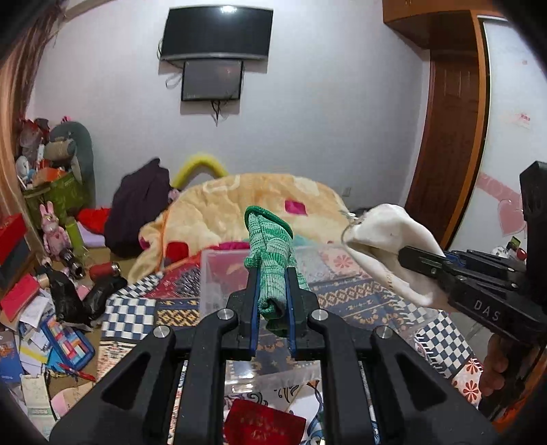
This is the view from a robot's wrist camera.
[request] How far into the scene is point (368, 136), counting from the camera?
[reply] 165.3 centimetres
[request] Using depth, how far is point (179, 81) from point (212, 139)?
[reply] 50.2 centimetres
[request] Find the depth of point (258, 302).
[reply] 8.8 centimetres
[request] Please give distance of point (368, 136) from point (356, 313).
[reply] 181.1 centimetres
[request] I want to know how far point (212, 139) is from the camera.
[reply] 135.6 centimetres
